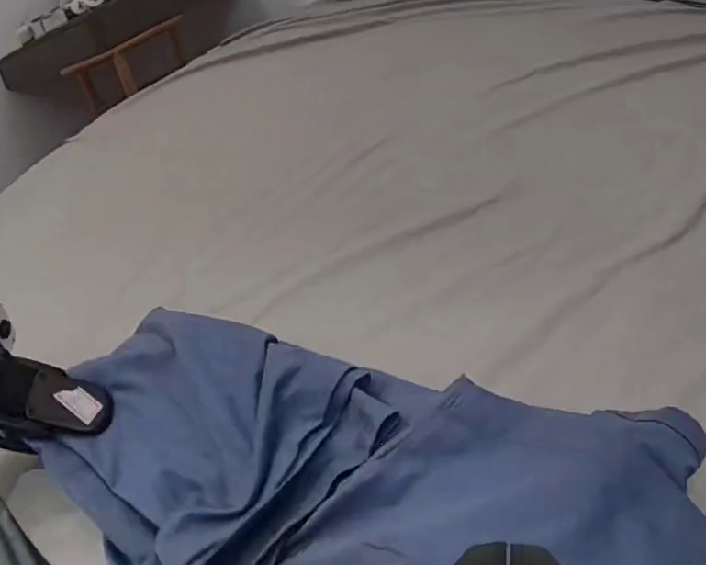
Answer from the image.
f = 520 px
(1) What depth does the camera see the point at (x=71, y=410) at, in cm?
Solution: 31.1 cm
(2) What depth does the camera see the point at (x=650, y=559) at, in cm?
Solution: 16.6 cm
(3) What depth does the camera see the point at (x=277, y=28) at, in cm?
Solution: 133.7 cm
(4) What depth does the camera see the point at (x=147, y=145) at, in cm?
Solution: 87.2 cm
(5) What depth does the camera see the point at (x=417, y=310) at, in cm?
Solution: 38.4 cm
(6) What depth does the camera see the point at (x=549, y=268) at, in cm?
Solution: 38.0 cm
